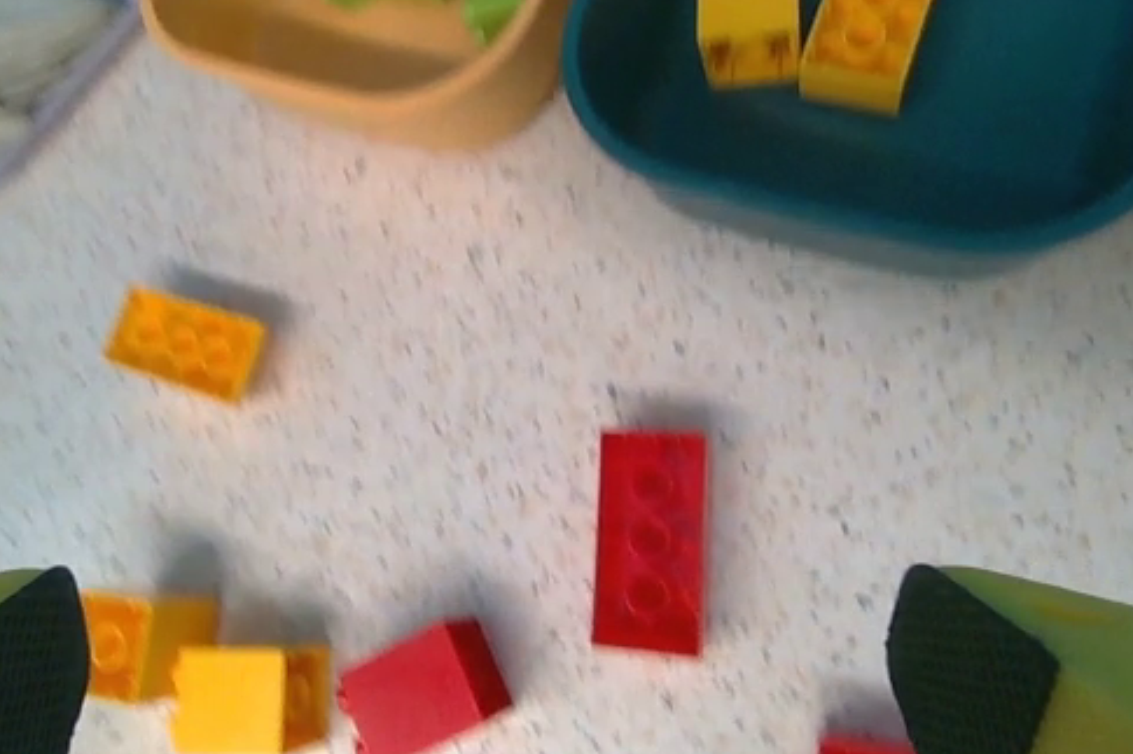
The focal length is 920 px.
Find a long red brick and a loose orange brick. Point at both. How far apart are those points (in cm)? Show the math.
Long red brick: pixel (650, 540), depth ~ 26.8 cm
Loose orange brick: pixel (190, 344), depth ~ 34.1 cm
Offset across the image ~ 16.6 cm
Depth offset = 34.1 - 26.8 = 7.3 cm
Straight-line distance = sqrt(offset across the image**2 + depth offset**2) = sqrt(16.6**2 + 7.3**2) = 18.1 cm
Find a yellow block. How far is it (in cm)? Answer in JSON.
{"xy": [232, 699], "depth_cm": 28.3}
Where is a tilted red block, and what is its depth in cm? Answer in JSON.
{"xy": [416, 692], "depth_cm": 26.7}
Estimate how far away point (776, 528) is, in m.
0.279
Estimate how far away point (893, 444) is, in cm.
27.6
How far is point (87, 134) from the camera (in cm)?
41.6
